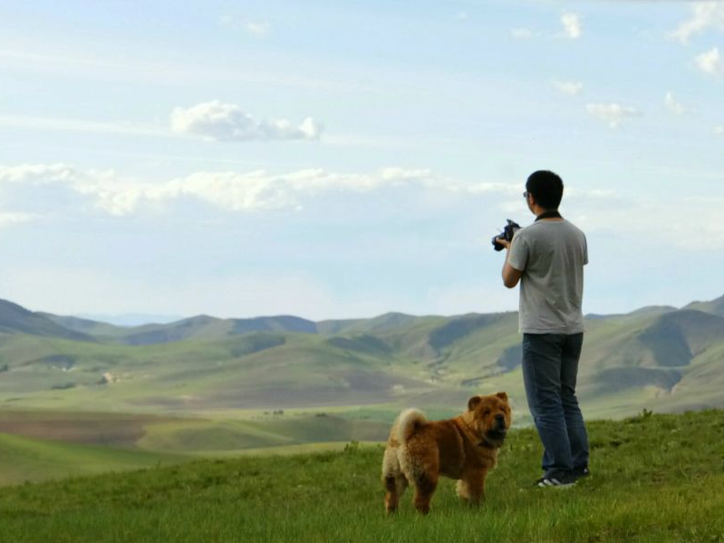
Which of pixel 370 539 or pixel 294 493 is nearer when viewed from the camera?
pixel 370 539

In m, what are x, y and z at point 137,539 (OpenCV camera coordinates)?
(-2.31, 2.76, 12.06)

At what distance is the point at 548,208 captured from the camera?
42.8 feet

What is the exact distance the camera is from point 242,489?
18.6 meters

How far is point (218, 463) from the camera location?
24.1m

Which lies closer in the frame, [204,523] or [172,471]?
[204,523]

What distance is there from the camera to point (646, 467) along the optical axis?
50.5 ft

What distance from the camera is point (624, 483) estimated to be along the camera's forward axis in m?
14.0

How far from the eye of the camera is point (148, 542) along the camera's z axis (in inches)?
456

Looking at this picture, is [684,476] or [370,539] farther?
[684,476]

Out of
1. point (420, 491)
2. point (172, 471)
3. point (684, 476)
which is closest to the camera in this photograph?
point (420, 491)

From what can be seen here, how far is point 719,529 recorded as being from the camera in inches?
381

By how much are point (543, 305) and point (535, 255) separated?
569 millimetres

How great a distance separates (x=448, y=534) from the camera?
393 inches

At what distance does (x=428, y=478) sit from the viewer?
11.8 meters

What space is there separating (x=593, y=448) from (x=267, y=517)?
6.85m

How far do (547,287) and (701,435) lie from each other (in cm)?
698

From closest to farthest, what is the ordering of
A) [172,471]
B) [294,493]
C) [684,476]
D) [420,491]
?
[420,491] → [684,476] → [294,493] → [172,471]

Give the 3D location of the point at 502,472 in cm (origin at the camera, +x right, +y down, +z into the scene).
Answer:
(199, 285, 1652)

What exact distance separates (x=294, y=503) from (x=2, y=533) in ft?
12.3

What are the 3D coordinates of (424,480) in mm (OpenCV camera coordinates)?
(635, 2124, 11841)

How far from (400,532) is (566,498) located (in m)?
2.95

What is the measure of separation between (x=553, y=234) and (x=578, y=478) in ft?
10.1
